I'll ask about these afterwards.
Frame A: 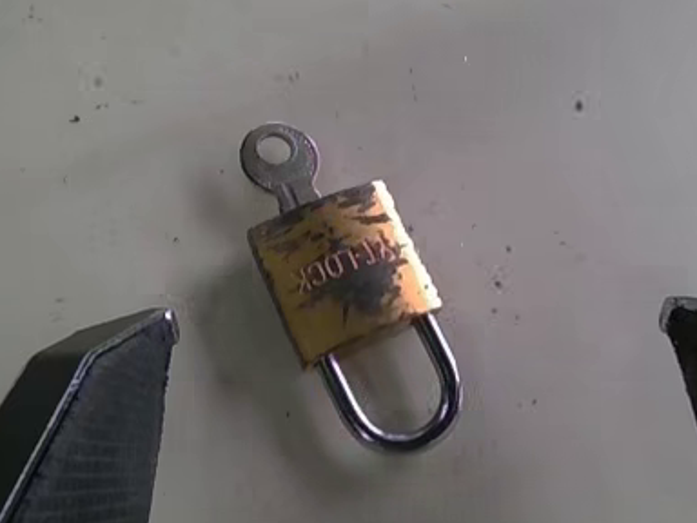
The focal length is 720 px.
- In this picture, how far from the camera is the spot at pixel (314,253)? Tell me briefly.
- The spot at pixel (314,253) sits about 0.111 metres away.
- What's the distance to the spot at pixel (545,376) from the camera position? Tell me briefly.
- About 0.117 metres.
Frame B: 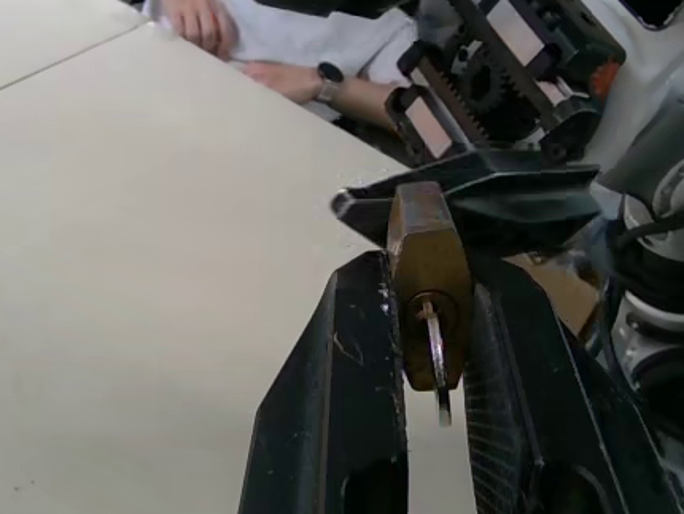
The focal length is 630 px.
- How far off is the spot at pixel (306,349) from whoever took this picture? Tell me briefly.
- Maybe 0.077 metres.
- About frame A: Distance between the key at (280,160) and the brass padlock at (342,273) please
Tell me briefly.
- approx 0.029 metres
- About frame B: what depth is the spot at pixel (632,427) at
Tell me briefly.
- Close to 0.064 metres.
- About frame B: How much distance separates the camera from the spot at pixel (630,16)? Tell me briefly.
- Maybe 0.154 metres.
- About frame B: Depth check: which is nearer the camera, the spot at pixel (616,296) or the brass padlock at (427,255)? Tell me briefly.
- Looks like the brass padlock at (427,255).
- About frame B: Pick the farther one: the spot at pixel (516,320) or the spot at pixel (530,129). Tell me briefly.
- The spot at pixel (530,129).
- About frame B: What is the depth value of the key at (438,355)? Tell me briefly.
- It's roughly 0.085 metres from the lens.
